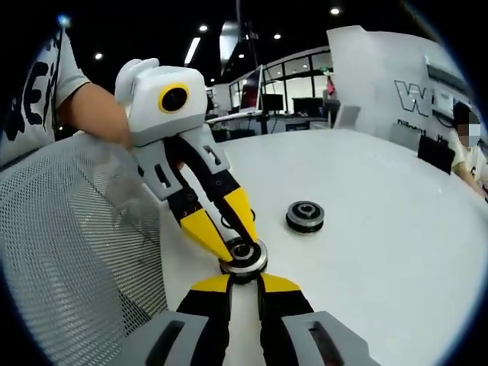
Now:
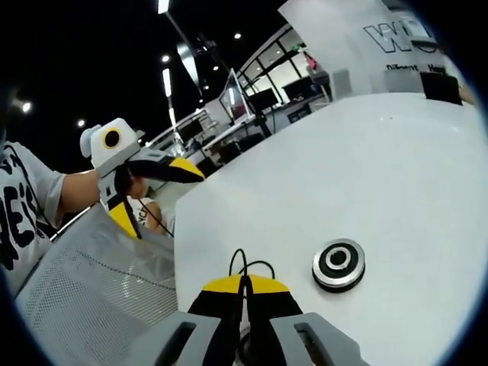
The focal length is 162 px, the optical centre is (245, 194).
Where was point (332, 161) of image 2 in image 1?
[314, 165]
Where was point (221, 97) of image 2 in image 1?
[232, 84]
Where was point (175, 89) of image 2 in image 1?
[195, 59]
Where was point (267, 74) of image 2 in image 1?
[284, 81]
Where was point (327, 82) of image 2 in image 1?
[335, 111]
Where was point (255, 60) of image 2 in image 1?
[280, 64]
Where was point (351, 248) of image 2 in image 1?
[317, 207]
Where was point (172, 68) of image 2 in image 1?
[203, 39]
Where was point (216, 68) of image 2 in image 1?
[241, 56]
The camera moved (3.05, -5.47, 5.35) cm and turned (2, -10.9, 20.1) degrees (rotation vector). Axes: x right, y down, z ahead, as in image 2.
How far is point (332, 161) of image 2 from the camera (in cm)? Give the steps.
Match in image 1: (314, 165)
Lens distortion: too large to triangulate
Estimated depth ≈ 25.4 cm
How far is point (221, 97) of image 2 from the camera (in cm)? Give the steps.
Match in image 1: (232, 84)
Lens distortion: too large to triangulate
Estimated depth ≈ 441.5 cm
